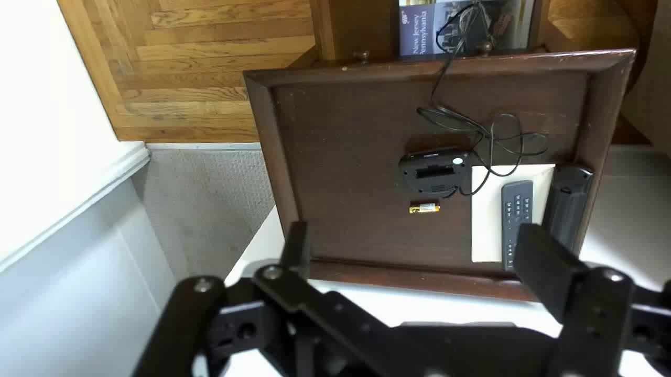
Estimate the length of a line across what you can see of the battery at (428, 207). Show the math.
True size ≈ 5.1 cm
Endpoints: (409, 208), (439, 207)
Size in the image = sqrt((439 - 409)^2 + (208 - 207)^2) = 30 px
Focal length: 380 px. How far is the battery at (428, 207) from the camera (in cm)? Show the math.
Distance = focal length * true size / size in the image = 380 * 5.1 / 30 = 64.6 cm
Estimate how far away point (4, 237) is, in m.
1.150
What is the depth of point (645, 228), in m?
0.793
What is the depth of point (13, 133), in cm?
123.6
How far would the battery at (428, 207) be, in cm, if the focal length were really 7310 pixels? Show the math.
Distance = focal length * true size / size in the image = 7310 * 5.1 / 30 = 1242.7 cm
